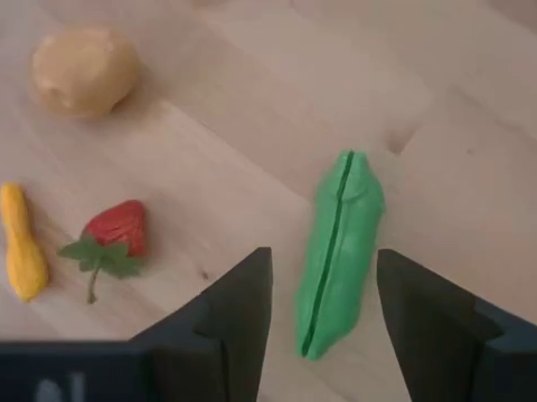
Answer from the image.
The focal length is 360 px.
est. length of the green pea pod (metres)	0.096
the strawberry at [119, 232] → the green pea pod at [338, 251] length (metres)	0.113
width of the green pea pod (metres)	0.030
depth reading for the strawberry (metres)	0.186
